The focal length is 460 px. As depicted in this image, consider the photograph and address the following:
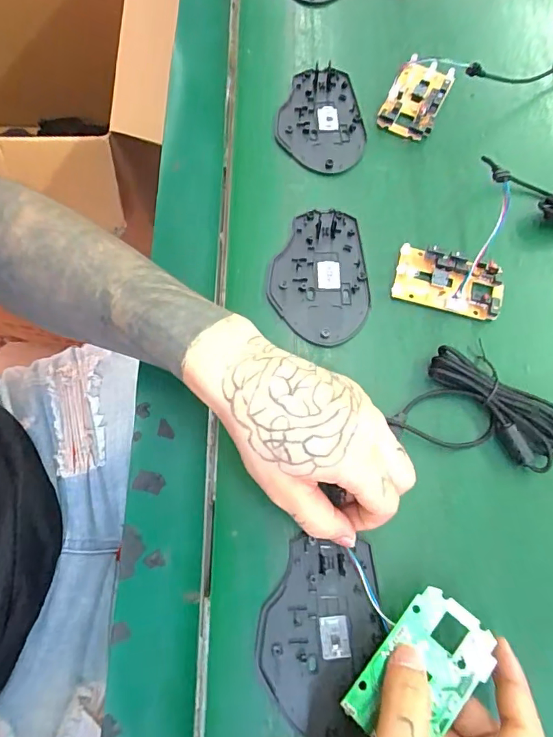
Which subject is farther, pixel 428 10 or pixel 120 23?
pixel 120 23

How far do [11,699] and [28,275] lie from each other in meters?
0.339

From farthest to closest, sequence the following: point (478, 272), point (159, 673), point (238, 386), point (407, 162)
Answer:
point (407, 162) → point (478, 272) → point (159, 673) → point (238, 386)

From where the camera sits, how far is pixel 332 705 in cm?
25.7

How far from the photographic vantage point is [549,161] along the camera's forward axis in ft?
1.282

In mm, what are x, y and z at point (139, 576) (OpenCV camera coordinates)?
(-83, 126, 276)

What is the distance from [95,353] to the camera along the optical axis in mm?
496

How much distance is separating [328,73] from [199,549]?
404 millimetres

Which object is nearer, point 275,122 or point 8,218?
point 8,218

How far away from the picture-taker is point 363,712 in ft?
0.756

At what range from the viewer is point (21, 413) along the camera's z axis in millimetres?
446

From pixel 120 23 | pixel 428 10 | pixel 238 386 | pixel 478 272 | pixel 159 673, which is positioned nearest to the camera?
pixel 238 386

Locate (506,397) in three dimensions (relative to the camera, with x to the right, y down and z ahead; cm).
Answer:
(15.3, 1.9, 30.3)

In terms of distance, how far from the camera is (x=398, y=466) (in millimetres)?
252

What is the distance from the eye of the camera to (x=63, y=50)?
83.9 centimetres

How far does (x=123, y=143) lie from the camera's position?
0.522 m

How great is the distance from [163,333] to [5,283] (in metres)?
0.115

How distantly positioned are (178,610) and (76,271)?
0.209 m

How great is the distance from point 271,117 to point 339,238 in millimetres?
132

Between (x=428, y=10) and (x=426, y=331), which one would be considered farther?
(x=428, y=10)

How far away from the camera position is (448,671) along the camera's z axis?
0.768 ft

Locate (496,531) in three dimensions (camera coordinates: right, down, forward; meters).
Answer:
(0.144, 0.106, 0.299)

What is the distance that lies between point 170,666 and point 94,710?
0.180 meters
